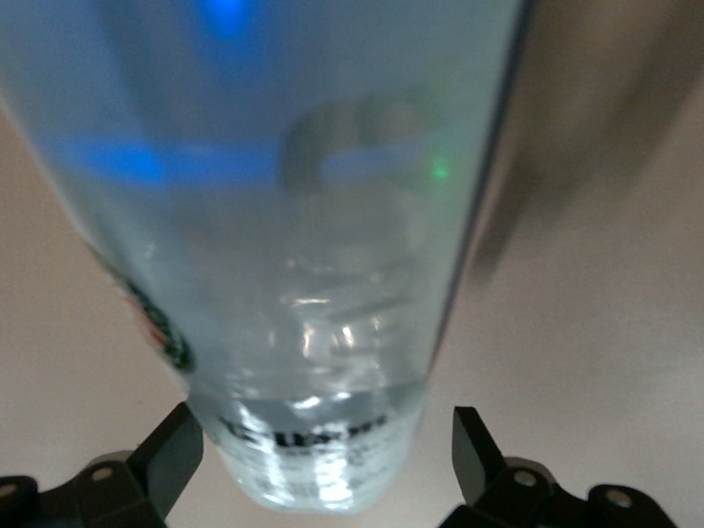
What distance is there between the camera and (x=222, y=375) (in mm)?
117

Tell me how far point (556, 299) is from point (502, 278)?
27mm

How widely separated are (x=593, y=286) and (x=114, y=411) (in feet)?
0.86

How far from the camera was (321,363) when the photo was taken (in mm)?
123

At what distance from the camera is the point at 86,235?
0.466 feet

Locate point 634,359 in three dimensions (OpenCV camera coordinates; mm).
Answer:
(130, 42, 197)

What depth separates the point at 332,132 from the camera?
0.333 feet

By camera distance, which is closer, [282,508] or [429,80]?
[429,80]

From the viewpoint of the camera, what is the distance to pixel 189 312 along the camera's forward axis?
120 millimetres

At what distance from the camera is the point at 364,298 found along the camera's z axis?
4.97 inches

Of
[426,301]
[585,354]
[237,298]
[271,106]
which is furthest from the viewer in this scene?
[585,354]

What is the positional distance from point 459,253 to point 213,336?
0.08 m

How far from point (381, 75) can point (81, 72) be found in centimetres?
6.6

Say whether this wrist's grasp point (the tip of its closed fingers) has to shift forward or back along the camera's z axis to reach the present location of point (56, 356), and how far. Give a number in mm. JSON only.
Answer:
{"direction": "forward", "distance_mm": 41}

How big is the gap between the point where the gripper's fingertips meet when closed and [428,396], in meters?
0.08

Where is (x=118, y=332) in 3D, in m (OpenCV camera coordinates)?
(-0.106, 0.029, 0.189)

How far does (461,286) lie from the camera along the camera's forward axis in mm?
161

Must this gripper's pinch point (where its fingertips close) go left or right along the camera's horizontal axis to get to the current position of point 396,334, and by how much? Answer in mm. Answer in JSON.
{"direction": "right", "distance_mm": 24}

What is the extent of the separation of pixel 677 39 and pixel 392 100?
65 millimetres

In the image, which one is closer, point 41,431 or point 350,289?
point 350,289

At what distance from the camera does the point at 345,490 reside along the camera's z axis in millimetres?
120

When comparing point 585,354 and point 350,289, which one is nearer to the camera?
point 350,289

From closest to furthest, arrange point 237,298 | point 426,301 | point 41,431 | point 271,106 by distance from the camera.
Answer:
point 271,106, point 237,298, point 426,301, point 41,431

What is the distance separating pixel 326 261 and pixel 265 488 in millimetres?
66

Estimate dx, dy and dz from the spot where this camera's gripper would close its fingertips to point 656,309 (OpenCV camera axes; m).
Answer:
(0.131, -0.046, 0.005)

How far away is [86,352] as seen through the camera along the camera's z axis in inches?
7.96

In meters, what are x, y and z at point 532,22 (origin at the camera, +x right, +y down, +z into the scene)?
(0.039, -0.054, 0.093)
